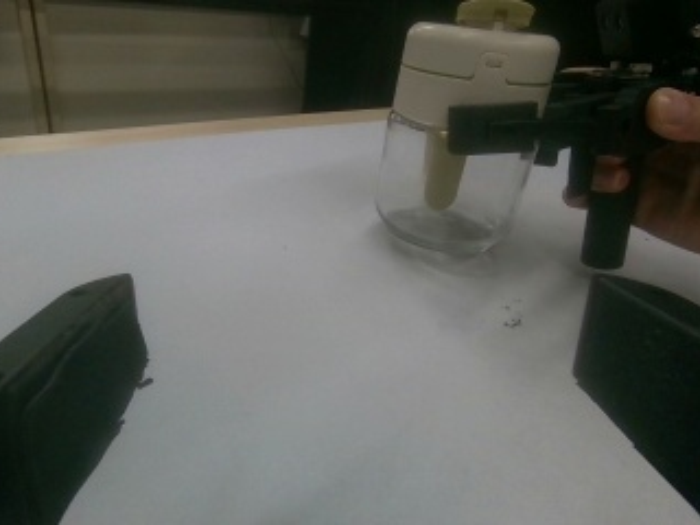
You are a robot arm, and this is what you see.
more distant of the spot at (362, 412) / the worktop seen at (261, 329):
the worktop seen at (261, 329)
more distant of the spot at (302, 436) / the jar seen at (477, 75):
the jar seen at (477, 75)
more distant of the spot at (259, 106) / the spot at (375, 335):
the spot at (259, 106)
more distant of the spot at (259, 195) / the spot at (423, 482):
the spot at (259, 195)
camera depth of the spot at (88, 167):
31.8 centimeters
